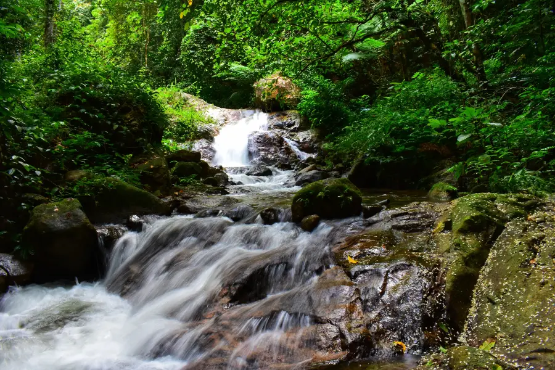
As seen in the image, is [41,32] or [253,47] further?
[41,32]

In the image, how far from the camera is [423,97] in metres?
8.03

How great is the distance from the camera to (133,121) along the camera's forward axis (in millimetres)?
8234

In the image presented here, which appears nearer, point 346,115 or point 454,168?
point 454,168

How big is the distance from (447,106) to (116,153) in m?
7.02

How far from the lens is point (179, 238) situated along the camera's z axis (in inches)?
218

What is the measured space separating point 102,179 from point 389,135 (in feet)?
20.9

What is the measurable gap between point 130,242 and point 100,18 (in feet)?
75.0

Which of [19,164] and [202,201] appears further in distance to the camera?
[202,201]

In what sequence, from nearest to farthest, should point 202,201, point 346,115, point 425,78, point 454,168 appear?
1. point 454,168
2. point 202,201
3. point 425,78
4. point 346,115

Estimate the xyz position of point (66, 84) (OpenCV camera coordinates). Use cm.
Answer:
(-466, -222, 729)

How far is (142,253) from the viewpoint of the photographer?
538 cm

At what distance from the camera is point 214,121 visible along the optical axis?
15.9 m

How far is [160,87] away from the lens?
16.3 metres

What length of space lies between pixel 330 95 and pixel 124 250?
10149 mm

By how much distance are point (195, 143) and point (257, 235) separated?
9466 mm

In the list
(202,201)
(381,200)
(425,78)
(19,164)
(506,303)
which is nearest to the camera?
(506,303)

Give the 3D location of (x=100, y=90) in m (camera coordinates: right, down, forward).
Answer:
(-4.09, -2.18, 7.66)

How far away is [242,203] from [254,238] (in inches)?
87.1

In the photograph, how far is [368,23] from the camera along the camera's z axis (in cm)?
1045

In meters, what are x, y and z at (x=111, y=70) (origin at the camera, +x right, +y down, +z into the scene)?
(-4.22, -2.90, 8.39)

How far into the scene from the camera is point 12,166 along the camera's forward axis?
5039 millimetres

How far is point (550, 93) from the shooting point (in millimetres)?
4277
